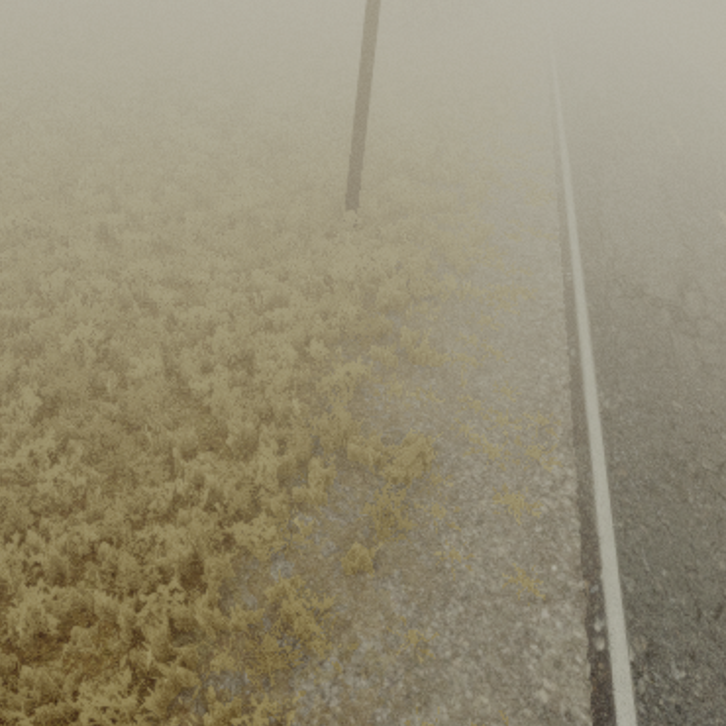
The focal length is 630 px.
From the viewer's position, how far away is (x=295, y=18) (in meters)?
28.9

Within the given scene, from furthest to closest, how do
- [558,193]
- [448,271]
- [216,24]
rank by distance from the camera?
[216,24], [558,193], [448,271]

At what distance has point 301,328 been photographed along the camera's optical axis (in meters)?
9.83

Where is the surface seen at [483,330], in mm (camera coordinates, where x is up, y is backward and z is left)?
(594, -10695, -2036)

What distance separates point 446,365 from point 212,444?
3.75 m

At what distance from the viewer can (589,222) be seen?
46.8ft

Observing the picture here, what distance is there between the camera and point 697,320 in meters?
11.3

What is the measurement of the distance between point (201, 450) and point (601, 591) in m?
4.91

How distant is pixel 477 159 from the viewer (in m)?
17.1

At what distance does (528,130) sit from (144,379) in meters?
15.9

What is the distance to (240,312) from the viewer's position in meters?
10.3

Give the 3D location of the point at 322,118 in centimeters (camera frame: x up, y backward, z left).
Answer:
(715, -1762, 117)

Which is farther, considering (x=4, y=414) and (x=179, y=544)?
(x=4, y=414)

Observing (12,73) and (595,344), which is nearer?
(595,344)

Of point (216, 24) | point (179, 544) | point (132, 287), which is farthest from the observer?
point (216, 24)

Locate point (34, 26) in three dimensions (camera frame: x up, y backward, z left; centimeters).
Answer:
(1270, -2211, 1237)

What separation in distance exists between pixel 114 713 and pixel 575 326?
8675mm

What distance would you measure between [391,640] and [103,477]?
3.74 m

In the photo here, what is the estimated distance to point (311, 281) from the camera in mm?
11015

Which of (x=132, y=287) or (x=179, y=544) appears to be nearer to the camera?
(x=179, y=544)

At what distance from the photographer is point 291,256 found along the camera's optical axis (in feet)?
38.8

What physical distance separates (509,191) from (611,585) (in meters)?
11.0

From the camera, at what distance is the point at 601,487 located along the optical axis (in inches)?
318
